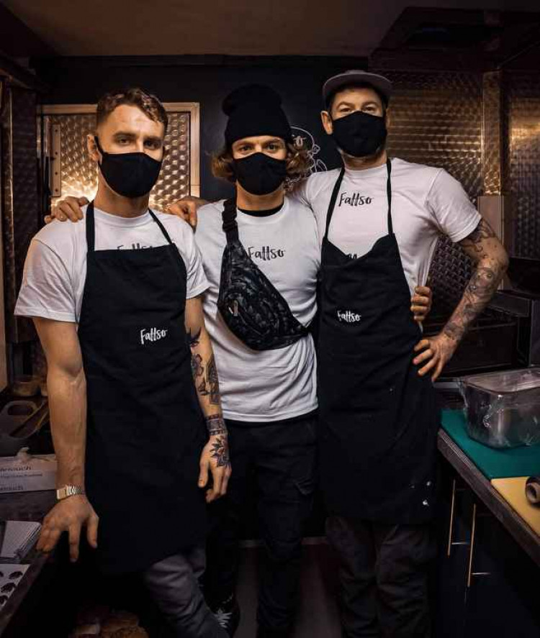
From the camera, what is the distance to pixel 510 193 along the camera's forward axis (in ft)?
10.9

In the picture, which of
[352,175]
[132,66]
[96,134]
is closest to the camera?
[96,134]

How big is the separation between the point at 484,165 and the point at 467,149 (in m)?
0.13

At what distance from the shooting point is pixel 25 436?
2369mm

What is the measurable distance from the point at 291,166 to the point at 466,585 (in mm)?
1507

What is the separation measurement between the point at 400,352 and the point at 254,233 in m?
0.66

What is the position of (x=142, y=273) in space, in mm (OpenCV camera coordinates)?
(-373, -133, 1803)

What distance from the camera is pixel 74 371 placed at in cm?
169

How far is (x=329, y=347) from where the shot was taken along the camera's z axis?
215 centimetres

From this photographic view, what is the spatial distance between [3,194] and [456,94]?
240 cm

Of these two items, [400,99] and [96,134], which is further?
[400,99]

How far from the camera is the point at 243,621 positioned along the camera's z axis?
8.87 ft

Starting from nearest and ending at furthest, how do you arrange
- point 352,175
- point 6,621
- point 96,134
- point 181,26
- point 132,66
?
point 6,621 < point 96,134 < point 352,175 < point 181,26 < point 132,66

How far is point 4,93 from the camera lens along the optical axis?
278 cm

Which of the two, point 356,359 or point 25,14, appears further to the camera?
point 25,14

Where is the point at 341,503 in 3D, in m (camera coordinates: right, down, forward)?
(0.25, 0.65, 2.16)

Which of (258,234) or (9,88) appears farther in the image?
(9,88)

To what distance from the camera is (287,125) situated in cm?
215

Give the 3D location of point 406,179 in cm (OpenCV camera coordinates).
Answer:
(46, -47, 206)

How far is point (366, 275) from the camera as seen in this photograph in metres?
2.05

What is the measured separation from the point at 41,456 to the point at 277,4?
197 cm

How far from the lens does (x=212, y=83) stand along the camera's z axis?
328 cm

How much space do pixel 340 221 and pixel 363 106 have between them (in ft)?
1.26
